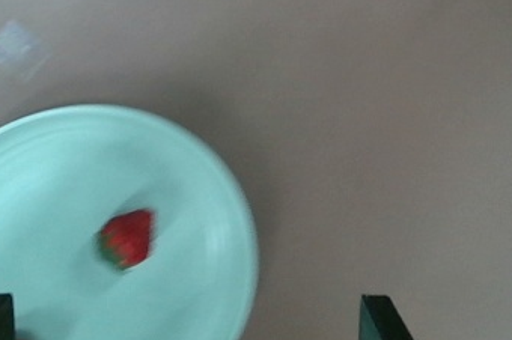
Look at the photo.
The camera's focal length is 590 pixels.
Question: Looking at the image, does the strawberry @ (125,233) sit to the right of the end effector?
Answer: No

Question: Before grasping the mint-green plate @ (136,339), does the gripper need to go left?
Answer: Yes

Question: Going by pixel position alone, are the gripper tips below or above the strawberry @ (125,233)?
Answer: Below

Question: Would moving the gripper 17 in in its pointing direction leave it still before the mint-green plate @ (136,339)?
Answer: No

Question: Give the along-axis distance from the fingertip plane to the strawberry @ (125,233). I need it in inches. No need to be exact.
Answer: 7 in

